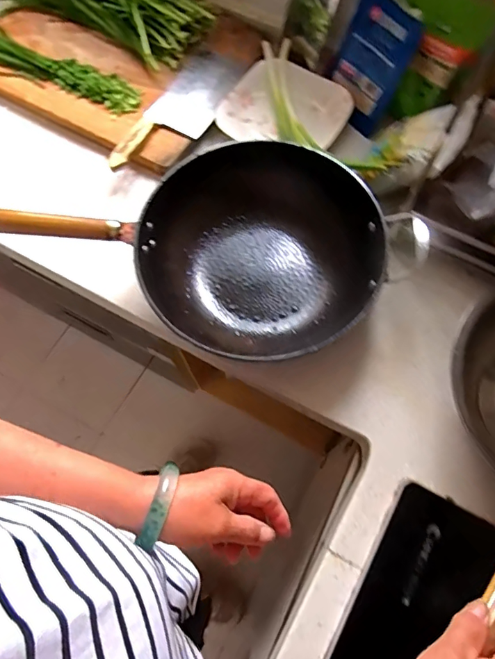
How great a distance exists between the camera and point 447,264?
67.9cm

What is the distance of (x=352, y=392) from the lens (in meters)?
0.610

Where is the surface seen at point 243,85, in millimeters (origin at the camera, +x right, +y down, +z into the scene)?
(-6, -415, 777)

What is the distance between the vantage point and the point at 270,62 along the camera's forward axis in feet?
2.576

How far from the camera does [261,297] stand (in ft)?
2.159

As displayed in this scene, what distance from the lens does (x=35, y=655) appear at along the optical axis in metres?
0.186

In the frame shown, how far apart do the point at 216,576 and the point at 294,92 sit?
3.951 feet

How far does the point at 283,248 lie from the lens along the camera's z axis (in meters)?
0.686

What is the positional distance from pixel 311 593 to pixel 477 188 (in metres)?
0.528

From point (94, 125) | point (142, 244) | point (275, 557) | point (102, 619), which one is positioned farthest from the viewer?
point (275, 557)

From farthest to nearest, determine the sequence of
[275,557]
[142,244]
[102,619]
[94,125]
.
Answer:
[275,557], [94,125], [142,244], [102,619]

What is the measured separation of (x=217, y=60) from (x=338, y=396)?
622mm

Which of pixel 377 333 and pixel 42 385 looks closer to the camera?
pixel 377 333

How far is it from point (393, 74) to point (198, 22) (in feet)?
1.129

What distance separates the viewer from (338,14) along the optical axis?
720 mm

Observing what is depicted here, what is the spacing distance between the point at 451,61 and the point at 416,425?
0.526 metres

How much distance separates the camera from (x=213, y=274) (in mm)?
673

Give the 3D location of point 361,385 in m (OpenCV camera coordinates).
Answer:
(0.157, 0.077, 0.609)

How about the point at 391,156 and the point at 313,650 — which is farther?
the point at 391,156

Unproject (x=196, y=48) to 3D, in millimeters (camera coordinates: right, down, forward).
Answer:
(-88, -490, 804)

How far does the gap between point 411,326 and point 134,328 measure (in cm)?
91.8

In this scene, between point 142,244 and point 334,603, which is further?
point 142,244

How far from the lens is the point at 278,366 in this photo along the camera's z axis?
64.0 cm
